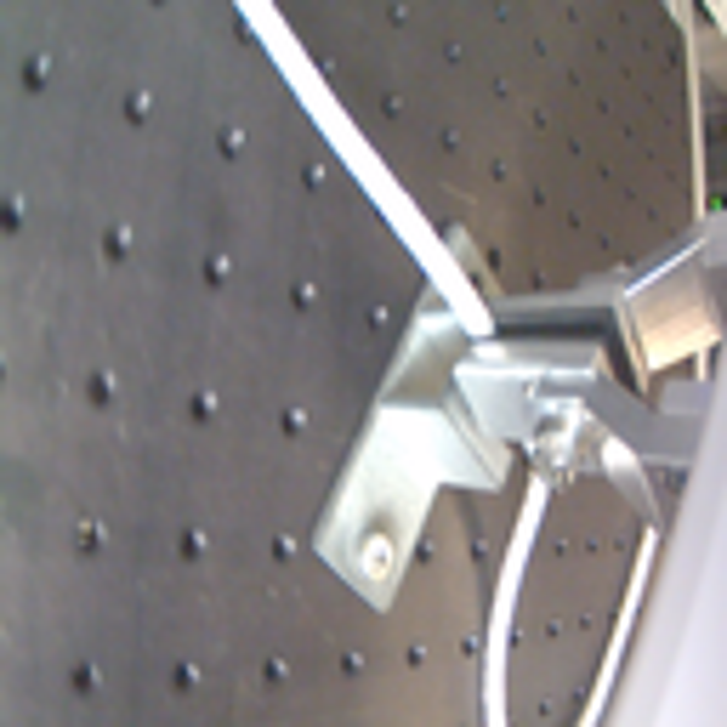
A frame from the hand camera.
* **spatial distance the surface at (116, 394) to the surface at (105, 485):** 0.6 in.
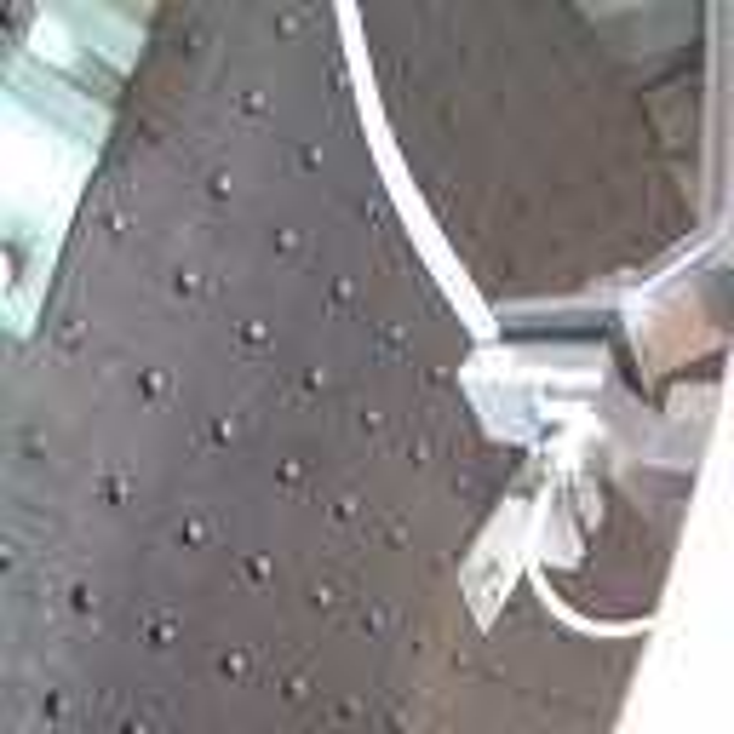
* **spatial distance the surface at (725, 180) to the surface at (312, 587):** 20.6 in.
